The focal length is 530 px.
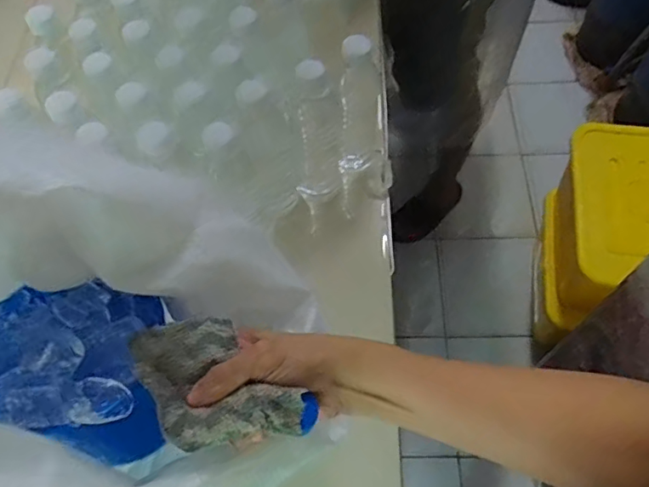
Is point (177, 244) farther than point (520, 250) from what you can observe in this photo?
No

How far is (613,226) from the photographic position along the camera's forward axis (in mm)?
1179

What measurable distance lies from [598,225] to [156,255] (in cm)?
110.1

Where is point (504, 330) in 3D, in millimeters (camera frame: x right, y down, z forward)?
(576, 279, 1674)

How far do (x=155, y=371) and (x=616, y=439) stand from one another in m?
0.29

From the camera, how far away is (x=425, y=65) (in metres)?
1.24

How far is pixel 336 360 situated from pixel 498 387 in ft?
0.35

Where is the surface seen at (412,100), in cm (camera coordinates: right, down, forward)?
(22.5, -36.3, 134.0)

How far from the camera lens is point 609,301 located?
0.92 m

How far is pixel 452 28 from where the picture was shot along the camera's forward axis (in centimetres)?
112.2

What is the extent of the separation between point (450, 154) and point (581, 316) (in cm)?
55.2

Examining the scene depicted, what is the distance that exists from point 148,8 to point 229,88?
0.17 m

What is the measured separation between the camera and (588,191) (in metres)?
1.19

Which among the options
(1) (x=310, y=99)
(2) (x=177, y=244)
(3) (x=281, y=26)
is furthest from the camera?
(3) (x=281, y=26)

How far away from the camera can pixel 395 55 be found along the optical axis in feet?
4.04

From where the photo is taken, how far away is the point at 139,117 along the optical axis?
560mm

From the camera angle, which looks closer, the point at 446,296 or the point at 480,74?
the point at 480,74

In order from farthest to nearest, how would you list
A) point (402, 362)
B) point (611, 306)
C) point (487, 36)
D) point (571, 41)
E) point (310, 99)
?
point (571, 41) → point (487, 36) → point (611, 306) → point (310, 99) → point (402, 362)

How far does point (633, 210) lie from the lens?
1.17 m

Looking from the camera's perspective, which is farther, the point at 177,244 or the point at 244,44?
the point at 244,44

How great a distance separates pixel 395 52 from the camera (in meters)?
1.23

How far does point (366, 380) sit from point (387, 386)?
1.5 centimetres

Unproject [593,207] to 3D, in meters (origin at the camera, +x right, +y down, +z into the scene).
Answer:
(0.610, -0.082, 1.185)
